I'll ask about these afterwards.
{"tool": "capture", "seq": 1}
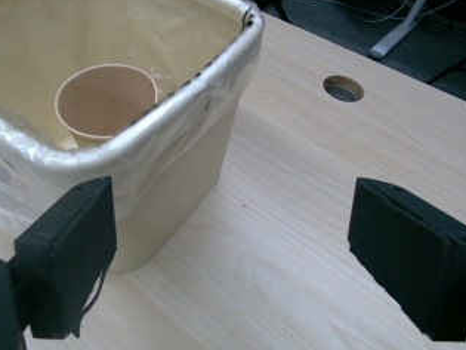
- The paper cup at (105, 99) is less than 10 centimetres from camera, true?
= No
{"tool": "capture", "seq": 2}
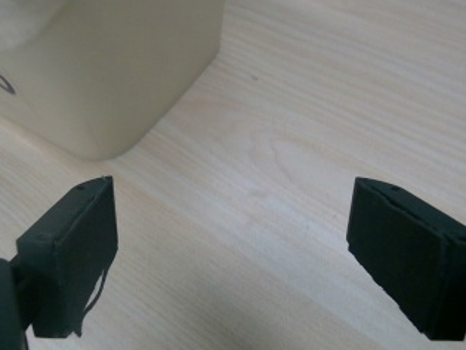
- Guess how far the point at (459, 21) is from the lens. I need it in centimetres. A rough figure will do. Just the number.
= 27
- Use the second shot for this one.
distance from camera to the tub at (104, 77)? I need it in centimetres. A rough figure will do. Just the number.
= 14
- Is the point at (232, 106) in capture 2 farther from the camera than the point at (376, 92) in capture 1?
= No
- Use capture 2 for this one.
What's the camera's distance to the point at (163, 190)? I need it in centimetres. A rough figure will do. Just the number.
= 17
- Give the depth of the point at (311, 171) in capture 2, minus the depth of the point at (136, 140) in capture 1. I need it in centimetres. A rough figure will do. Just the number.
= 6
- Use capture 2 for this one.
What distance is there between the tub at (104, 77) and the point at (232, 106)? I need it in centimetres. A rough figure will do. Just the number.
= 9
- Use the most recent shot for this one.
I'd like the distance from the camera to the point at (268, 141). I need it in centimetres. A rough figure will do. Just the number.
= 19
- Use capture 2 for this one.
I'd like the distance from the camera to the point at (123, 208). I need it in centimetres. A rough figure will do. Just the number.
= 16
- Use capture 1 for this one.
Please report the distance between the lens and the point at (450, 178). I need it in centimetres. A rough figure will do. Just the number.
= 34
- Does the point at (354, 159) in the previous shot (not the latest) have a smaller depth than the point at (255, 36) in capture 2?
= No
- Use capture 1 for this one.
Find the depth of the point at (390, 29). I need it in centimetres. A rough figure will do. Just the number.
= 172
